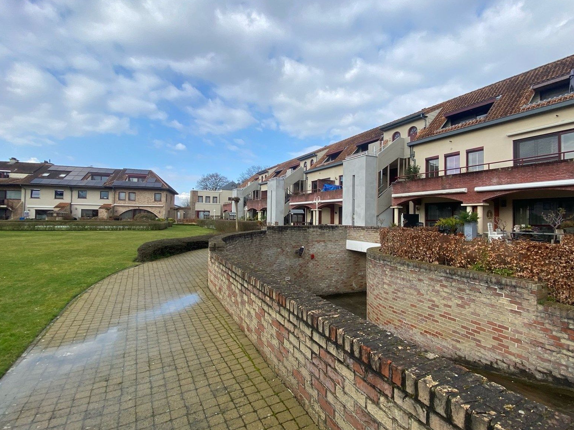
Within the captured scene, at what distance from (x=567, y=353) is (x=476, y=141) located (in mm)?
13897

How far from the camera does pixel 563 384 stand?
5.17m

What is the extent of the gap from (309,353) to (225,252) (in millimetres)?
5486

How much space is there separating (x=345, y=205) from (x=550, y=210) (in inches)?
460

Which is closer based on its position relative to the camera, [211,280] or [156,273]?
[211,280]

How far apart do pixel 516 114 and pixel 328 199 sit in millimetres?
14941

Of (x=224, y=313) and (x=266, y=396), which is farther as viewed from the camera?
(x=224, y=313)

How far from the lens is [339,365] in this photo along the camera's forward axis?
103 inches

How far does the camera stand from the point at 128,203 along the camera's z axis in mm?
45854

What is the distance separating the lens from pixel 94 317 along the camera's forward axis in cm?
675

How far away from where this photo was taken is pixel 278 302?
12.7ft

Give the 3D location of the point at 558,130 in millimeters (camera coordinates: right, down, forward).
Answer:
(12325, -3839, 12435)

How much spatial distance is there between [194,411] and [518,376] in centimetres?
650

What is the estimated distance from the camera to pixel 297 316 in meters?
3.34

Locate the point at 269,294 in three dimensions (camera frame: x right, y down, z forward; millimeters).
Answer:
(-222, 1094, 4180)

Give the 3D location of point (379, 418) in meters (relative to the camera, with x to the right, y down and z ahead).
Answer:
(0.69, 1.49, 2.15)

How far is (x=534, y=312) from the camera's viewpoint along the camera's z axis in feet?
18.6

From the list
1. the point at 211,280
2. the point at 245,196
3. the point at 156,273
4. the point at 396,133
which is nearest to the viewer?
the point at 211,280

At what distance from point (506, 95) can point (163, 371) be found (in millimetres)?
20239

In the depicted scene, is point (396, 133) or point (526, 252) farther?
point (396, 133)

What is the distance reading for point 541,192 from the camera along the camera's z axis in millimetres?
12518

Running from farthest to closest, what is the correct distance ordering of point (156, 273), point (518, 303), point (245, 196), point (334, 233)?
1. point (245, 196)
2. point (334, 233)
3. point (156, 273)
4. point (518, 303)

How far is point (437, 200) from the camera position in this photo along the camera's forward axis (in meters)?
17.9
